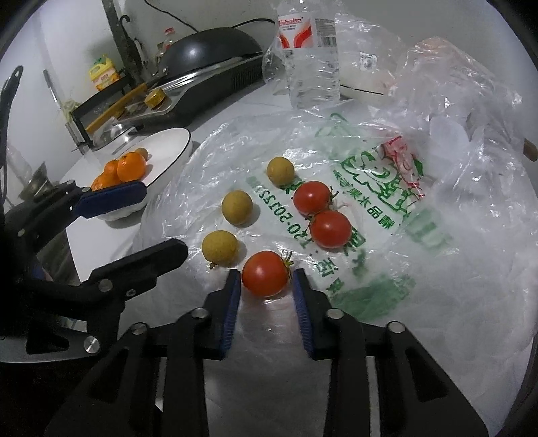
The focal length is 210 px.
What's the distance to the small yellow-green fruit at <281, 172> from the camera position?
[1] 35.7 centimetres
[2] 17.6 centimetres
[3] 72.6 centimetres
2
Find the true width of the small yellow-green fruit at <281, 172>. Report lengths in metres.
0.024 metres
